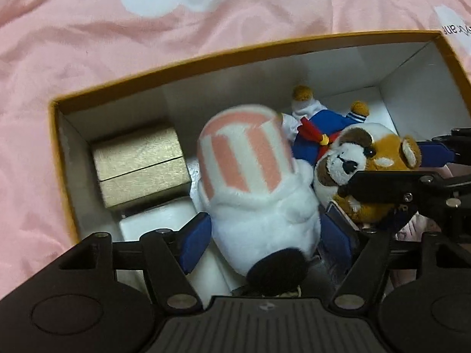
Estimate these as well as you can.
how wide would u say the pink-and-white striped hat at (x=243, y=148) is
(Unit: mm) 51 millimetres
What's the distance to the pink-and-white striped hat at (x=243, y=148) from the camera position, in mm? 147 millimetres
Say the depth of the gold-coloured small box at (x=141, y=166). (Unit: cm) 16.3 centimetres
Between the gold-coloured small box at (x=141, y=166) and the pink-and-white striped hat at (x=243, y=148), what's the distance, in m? 0.067 metres
